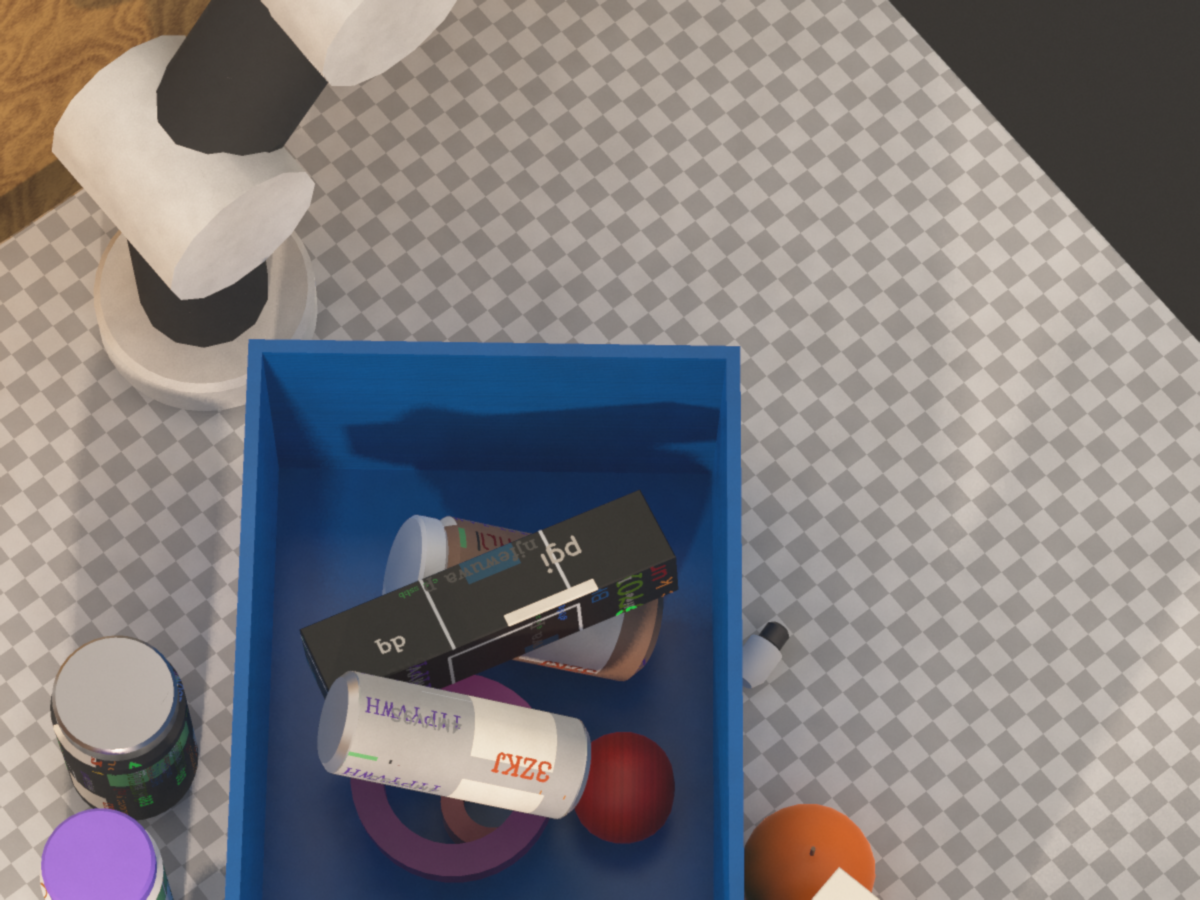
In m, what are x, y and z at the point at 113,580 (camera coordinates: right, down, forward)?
(-0.272, 0.073, 2.273)

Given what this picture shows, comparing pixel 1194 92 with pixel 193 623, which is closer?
pixel 193 623

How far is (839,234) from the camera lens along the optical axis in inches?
92.96

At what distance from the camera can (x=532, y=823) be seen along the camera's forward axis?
7.116ft

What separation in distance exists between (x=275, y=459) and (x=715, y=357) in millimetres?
276

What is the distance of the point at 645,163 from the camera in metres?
2.376

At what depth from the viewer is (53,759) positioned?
223.4 centimetres

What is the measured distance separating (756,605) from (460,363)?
0.242 meters

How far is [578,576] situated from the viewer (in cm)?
212.6

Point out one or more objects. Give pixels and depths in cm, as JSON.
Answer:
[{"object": "plug", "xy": [763, 653], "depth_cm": 224.3}, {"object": "box", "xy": [501, 601], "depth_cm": 212.1}]

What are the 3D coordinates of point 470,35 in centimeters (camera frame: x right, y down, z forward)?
(-7.7, -24.5, 240.4)

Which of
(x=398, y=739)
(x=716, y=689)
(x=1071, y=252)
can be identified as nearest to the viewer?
(x=398, y=739)

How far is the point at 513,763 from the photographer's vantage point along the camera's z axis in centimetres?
207.7

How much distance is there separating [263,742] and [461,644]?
0.499 ft

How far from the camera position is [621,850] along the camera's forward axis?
221.8 cm

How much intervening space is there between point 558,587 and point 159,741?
22.4cm

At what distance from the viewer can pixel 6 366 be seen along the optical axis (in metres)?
2.320

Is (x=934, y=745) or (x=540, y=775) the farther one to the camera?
(x=934, y=745)
